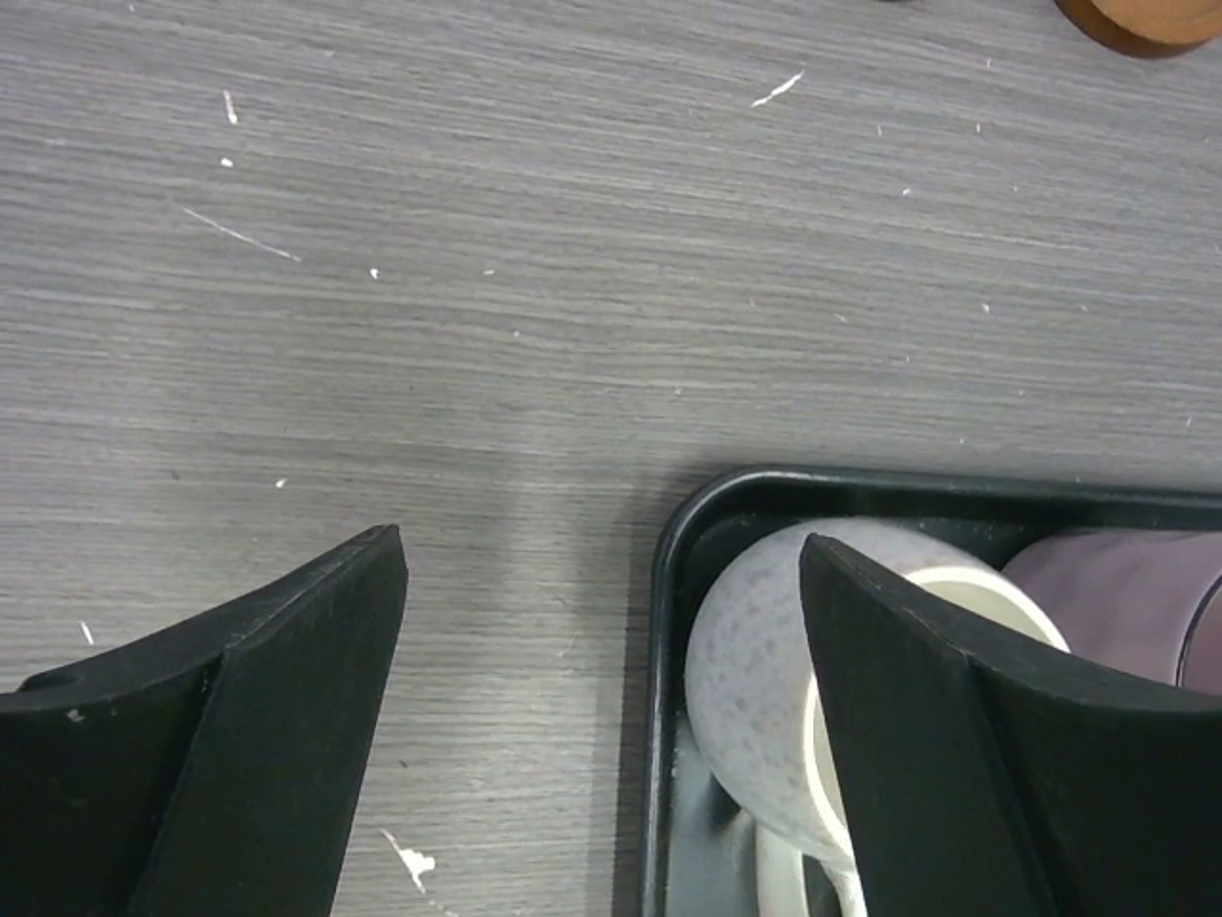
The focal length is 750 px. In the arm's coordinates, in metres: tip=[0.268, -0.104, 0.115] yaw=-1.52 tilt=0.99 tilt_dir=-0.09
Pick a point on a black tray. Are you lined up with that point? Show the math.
Black tray: pixel (697, 874)
Going straight down, the gripper lands at: (536, 539)
Gap right in the image ≈ 0.057 m
Gap up in the image ≈ -0.113 m
Image right, in the arm's axes = (cos(yaw), sin(yaw)) = (cos(-1.52), sin(-1.52)) = (0.051, -0.999)
Image up, in the arm's axes = (-sin(yaw), cos(yaw)) = (0.999, 0.051)
Move = gap right * image right + gap up * image up = 0.057 * (0.051, -0.999) + (-0.113) * (0.999, 0.051) = (-0.110, -0.063) m
Target = tip + move = (0.268, -0.104) + (-0.110, -0.063) = (0.158, -0.167) m
Length of the move = sqrt((-0.110)^2 + (-0.063)^2) = 0.127 m
Lined up (within 0.02 m)? 0.127 >= 0.02, so no
